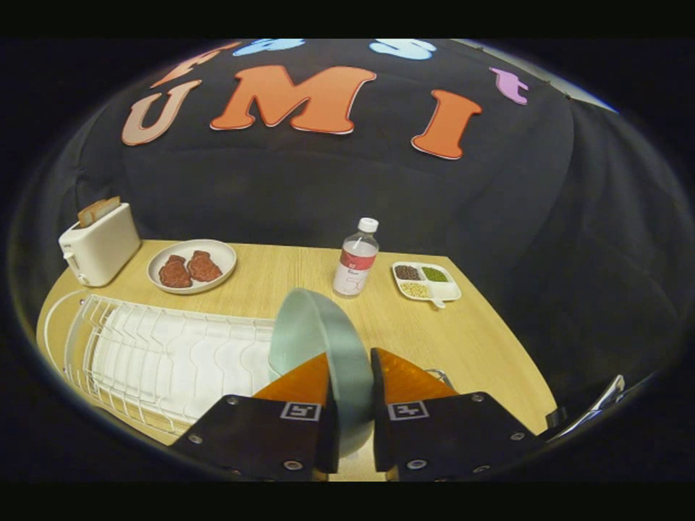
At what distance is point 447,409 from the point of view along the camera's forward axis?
0.203 ft

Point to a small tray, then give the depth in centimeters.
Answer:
(426, 281), 50.5 centimeters

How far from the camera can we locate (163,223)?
50.9 centimetres

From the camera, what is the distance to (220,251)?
18.31 inches

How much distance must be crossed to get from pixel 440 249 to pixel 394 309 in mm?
324

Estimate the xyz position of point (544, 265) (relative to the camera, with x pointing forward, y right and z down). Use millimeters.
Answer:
(625, 694, 9)

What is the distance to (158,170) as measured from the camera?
410 mm

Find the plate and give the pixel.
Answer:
[320, 340]

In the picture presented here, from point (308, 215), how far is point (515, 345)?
0.58 meters

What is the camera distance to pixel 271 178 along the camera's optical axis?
0.48m

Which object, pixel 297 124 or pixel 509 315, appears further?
pixel 509 315

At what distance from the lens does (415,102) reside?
393 millimetres

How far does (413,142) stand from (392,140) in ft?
0.16

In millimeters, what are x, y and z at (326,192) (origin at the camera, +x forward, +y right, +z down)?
(519, -48, -179)

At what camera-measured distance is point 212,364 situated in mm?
258

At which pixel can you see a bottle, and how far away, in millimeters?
[355, 259], 382 millimeters

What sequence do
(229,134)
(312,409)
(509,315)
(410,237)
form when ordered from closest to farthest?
1. (312,409)
2. (229,134)
3. (410,237)
4. (509,315)

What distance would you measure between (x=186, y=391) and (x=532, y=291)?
100.4 centimetres

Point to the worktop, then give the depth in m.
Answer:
(479, 333), 0.404 m

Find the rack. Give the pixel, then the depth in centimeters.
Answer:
(169, 354), 24.7 centimeters

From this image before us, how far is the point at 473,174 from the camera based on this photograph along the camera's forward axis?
51.8cm

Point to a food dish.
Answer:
[190,265]

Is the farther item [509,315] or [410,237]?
[509,315]
